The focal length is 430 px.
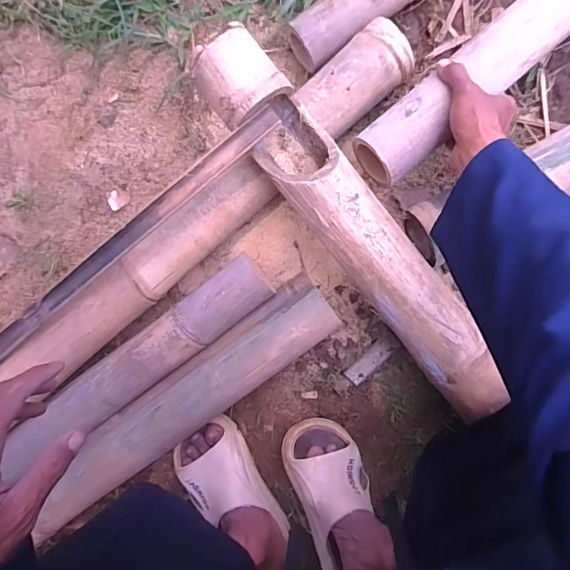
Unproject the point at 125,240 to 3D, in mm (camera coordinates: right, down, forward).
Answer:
(-207, -58, 561)

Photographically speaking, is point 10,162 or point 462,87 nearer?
point 462,87

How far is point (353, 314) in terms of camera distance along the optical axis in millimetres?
663

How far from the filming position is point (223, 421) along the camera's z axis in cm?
66.9

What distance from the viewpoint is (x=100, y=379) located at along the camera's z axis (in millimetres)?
615

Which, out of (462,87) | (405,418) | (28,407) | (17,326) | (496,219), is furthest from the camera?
(405,418)

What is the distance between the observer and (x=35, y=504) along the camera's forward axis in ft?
0.88

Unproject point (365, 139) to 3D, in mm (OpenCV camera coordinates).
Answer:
(96, -174, 518)

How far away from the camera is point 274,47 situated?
0.69 m

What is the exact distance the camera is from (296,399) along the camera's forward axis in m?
0.68

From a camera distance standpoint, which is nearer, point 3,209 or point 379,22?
point 379,22

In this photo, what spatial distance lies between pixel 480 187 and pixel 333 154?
18.1 cm

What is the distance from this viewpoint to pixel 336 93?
586 millimetres

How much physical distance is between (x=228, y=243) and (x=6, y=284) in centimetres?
37.9

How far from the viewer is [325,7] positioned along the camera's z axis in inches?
23.82

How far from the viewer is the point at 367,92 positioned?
600 millimetres

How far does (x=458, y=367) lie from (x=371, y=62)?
42.1 centimetres

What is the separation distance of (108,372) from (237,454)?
224 millimetres

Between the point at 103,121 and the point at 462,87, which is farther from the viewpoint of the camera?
the point at 103,121

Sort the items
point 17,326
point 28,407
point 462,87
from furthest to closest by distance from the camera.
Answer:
point 17,326, point 462,87, point 28,407

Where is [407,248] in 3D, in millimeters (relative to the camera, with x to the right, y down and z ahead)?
(150, -44, 530)

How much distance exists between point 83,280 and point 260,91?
32.9cm

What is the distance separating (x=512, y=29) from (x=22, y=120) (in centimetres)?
70.1
